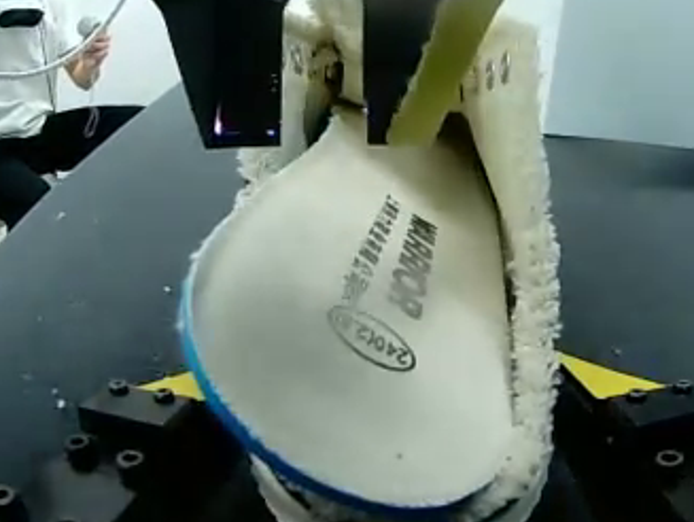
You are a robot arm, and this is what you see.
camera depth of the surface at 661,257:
18 cm
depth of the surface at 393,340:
8 cm
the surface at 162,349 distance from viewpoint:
15 cm
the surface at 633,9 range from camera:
24 cm
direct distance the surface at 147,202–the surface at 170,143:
9 cm
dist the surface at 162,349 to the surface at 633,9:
36 cm
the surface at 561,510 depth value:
10 cm
